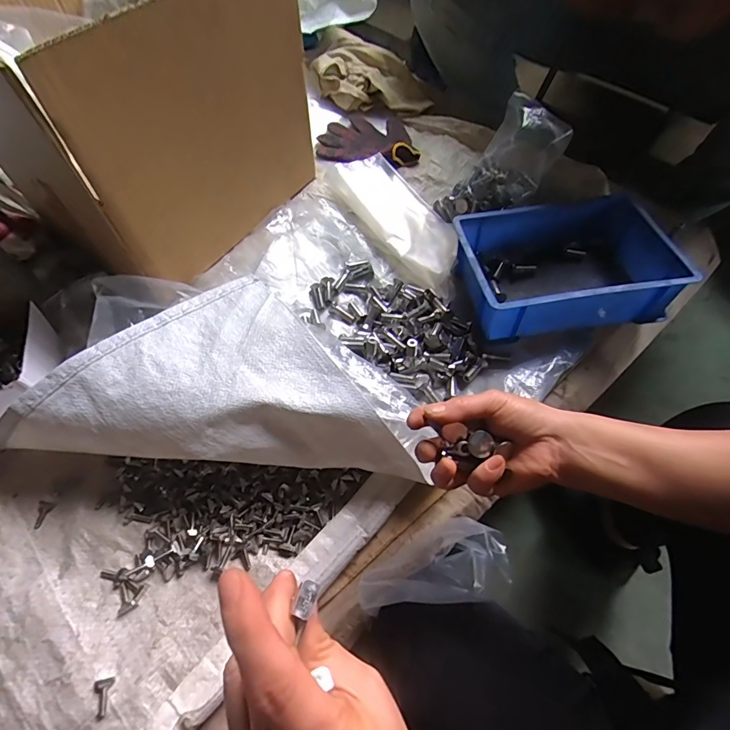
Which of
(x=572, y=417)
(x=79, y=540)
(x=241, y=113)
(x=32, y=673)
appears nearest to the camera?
(x=572, y=417)

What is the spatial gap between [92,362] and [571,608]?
2.537 ft

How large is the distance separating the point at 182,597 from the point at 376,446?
0.241 metres

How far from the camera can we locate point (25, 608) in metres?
0.402

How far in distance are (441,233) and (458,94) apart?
432mm

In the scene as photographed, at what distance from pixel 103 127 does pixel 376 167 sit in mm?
388

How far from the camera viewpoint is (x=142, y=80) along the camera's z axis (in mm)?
394

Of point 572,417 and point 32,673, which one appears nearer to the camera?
point 572,417

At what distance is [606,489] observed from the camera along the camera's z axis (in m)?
0.307

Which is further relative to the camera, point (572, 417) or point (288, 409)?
point (288, 409)

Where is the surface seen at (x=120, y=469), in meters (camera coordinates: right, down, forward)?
(-0.273, 0.117, 0.463)

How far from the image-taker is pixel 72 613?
0.399 meters

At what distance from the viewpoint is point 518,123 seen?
0.577 meters

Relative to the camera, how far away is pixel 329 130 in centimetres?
73.3

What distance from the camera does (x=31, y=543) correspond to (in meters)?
0.438

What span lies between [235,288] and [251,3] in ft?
0.990

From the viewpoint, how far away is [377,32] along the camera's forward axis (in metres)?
1.292

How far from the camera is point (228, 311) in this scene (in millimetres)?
435

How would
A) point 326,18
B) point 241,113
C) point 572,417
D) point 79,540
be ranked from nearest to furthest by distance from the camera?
point 572,417
point 79,540
point 241,113
point 326,18

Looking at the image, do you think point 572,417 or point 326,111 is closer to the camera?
point 572,417

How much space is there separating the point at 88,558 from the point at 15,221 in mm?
448

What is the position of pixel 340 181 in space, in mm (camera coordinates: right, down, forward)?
(-38, -283, 639)

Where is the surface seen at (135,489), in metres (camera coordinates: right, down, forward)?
(-0.251, 0.137, 0.455)
